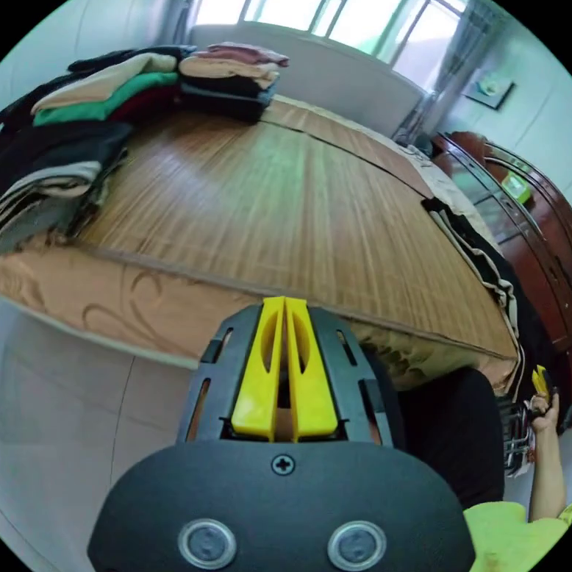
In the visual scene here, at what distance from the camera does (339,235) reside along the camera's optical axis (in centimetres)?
43.1

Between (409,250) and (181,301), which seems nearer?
(181,301)

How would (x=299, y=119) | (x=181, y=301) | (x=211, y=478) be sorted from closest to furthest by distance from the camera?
(x=211, y=478), (x=181, y=301), (x=299, y=119)

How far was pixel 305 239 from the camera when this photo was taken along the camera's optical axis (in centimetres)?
38.9

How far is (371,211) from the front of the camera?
556 millimetres

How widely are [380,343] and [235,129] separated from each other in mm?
807

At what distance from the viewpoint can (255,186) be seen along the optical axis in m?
0.44

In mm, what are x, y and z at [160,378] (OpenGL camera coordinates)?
(-518, -370, -705)

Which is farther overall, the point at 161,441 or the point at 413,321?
the point at 161,441

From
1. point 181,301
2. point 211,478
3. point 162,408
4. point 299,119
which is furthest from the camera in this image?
point 299,119

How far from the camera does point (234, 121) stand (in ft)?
2.18

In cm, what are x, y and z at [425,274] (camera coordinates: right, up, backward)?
(36.4, 3.6, -47.4)

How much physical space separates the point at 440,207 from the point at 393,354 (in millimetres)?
805

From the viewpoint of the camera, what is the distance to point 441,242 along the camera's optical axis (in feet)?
2.14

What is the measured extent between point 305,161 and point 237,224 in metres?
0.41

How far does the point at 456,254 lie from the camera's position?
26.01 inches

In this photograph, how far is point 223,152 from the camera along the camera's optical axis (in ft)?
1.63

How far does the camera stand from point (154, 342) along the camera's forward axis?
0.32 meters

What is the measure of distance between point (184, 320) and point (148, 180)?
32.1 centimetres

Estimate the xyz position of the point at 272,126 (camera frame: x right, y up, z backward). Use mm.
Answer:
(-54, 679, -737)

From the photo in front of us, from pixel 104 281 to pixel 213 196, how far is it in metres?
0.26

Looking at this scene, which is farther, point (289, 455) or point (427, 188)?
point (427, 188)

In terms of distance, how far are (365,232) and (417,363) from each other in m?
0.32
